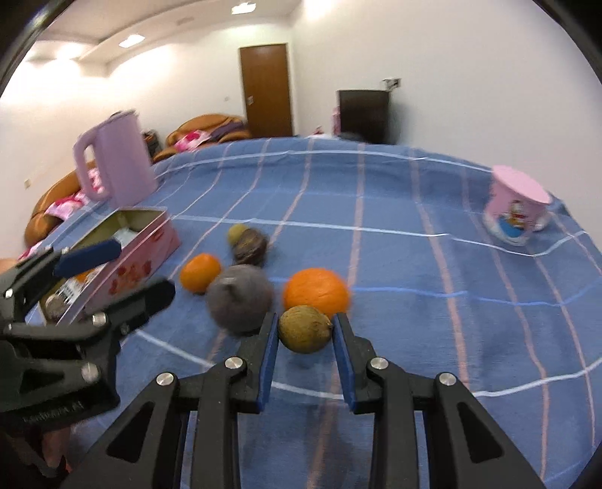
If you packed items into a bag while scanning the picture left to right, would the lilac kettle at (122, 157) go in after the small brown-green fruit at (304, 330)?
no
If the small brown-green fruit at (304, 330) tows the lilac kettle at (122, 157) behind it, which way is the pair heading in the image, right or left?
right
